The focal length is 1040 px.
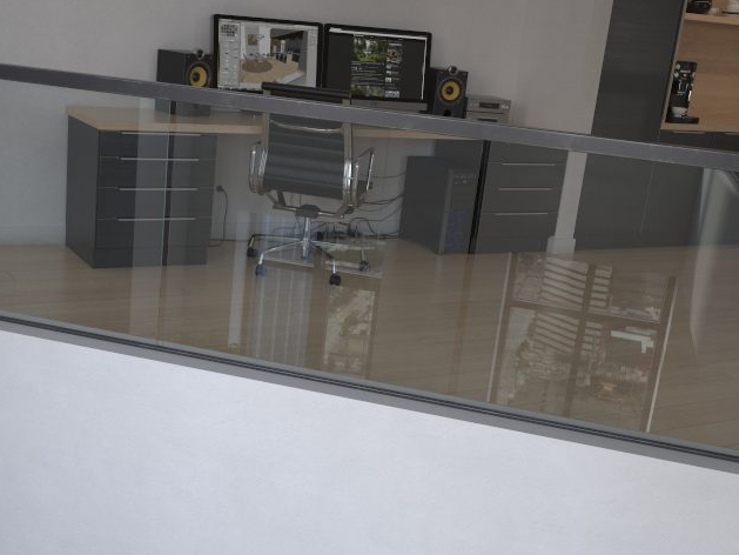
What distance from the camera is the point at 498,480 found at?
3.25 m

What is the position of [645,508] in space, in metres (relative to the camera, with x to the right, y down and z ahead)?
(0.83, 0.69, 3.16)

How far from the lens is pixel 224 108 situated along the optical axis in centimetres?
330

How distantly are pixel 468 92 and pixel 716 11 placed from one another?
208 centimetres

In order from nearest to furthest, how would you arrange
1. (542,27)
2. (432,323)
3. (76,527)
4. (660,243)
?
1. (660,243)
2. (432,323)
3. (76,527)
4. (542,27)

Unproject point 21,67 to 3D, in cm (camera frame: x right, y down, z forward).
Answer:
(-115, -69, 341)

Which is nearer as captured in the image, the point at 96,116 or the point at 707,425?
the point at 707,425

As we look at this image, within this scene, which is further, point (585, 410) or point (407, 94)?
point (407, 94)

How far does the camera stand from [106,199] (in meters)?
3.47

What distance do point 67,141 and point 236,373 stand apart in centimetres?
96

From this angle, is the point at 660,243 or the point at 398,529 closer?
the point at 660,243

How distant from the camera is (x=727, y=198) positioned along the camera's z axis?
3.02m

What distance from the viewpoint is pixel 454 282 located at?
325 centimetres

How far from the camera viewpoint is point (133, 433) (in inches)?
139

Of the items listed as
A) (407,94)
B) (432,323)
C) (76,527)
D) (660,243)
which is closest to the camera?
(660,243)

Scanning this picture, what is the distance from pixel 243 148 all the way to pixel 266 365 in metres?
0.72

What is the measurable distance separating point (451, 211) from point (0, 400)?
5.70 ft

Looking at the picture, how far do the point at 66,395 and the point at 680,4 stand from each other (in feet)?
16.0

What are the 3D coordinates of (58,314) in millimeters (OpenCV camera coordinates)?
(-1097, 130, 3608)

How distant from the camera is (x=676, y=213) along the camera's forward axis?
10.0 ft

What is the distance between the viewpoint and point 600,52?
6527 mm

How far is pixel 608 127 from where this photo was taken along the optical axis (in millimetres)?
6732

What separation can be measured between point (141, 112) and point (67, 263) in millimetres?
606
